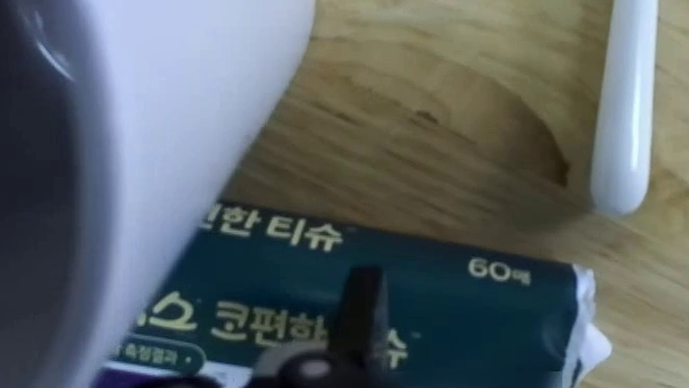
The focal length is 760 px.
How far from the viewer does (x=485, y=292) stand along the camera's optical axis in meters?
0.17

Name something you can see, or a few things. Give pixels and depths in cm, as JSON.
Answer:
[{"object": "dark green tissue pack", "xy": [469, 306], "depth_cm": 16.8}, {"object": "spoon", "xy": [631, 66], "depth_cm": 16.4}]

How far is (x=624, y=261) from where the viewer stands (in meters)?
0.18

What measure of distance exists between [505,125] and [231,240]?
0.07m

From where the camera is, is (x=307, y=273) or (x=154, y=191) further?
(x=307, y=273)

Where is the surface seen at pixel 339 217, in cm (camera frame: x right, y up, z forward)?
(-0.1, -0.6, 19.2)

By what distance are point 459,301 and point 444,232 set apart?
2.6cm

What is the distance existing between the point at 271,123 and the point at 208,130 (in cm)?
10.0

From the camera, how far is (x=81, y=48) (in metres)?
0.06

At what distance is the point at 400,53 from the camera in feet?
0.58

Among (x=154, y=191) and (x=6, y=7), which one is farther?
(x=6, y=7)

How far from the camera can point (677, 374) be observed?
0.19 metres

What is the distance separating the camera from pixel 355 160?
18.6 centimetres

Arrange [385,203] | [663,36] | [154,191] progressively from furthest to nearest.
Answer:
[385,203]
[663,36]
[154,191]

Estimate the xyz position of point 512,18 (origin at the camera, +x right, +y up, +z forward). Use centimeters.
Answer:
(3.8, 4.0, 17.0)

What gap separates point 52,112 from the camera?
171 millimetres

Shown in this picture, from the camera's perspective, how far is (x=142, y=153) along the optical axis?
0.214 feet
